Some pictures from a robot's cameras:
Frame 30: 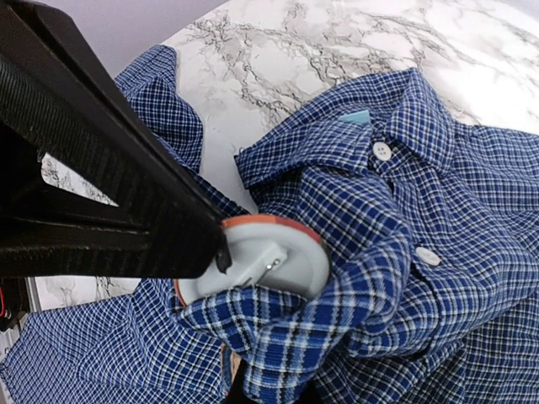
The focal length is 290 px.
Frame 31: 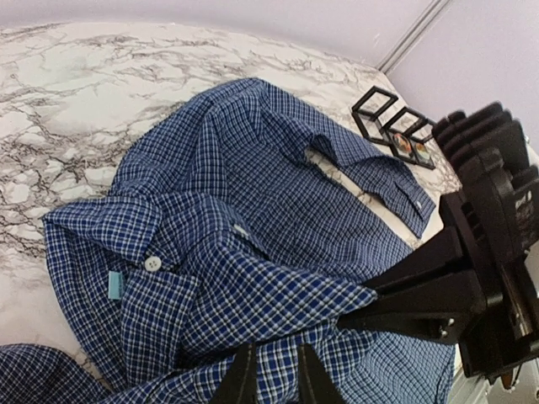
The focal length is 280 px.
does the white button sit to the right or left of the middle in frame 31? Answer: Left.
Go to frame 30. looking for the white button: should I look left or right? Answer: Right.
